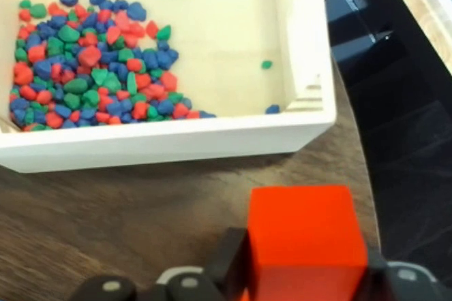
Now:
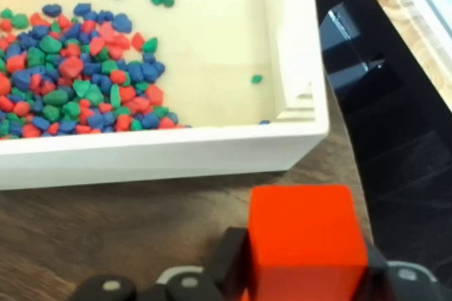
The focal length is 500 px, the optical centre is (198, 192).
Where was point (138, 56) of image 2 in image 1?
[152, 44]
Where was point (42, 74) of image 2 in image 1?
[62, 63]
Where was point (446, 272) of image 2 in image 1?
[449, 241]
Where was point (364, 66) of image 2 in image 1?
[371, 37]
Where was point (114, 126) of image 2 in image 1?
[132, 113]
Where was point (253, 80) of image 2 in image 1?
[263, 65]
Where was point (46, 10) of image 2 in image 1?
[63, 0]
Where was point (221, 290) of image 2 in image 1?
on the gripper
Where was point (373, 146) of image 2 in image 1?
[379, 115]
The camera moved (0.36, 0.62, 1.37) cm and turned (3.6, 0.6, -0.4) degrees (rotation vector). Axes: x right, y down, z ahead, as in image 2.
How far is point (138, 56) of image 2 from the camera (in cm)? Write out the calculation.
Match in image 1: (152, 44)
Lens distortion: small
Corrected for the turn = (152, 44) rotated by (-3.6, -0.6, 0.4) degrees = (148, 77)
Shift in y = 77 - 56 = 21 px
Pixels from centre = 77 - 192 = -115 px
Depth = (focal length × move down - pixels from centre × move ahead) / shift = (500 × 0.62 - (-115) × 1.37) / 21 = (310 - (-157.55)) / 21 = 467.55 / 21 = 22.3 cm
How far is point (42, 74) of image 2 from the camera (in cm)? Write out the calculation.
Match in image 1: (62, 63)
Lens distortion: small
Corrected for the turn = (62, 63) rotated by (-3.6, -0.6, 0.4) degrees = (59, 95)
Shift in y = 95 - 74 = 21 px
Pixels from centre = 95 - 192 = -97 px
Depth = (focal length × move down - pixels from centre × move ahead) / shift = (500 × 0.62 - (-97) × 1.37) / 21 = (310 - (-132.89)) / 21 = 442.89 / 21 = 21.1 cm
